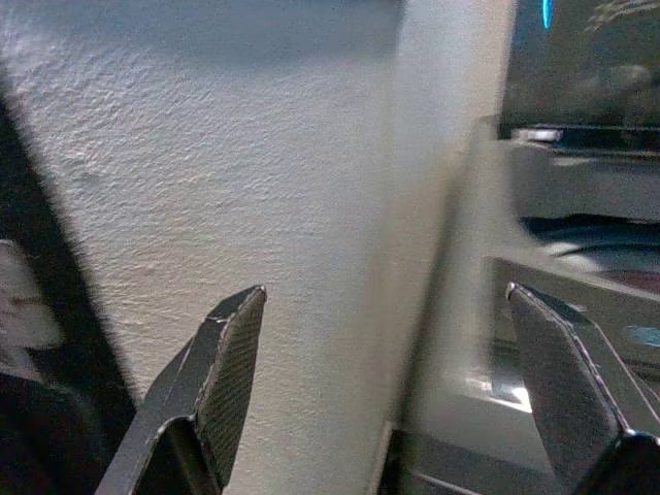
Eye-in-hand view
Is point (604, 465) farther from the camera than point (191, 153), or is it the other way around? point (191, 153)
Is point (150, 157) farther from the camera than point (47, 96), or is it the other way around? point (150, 157)
Is point (494, 216) farther from the camera than point (347, 220), or is it the other way around? point (347, 220)
Calculate the distance from point (191, 153) to point (347, 220). In inches, please. No need to be exact. about 11 inches
Checking: how far is point (150, 157) from point (47, 96)? In inches, please. No need to be exact. about 2 inches
Is point (288, 239) at less than 10 inches from the camera? Answer yes or no. no
What's the straight distance from point (604, 465) over to point (494, 216)? In inches, please. No need to be exact. about 12 inches
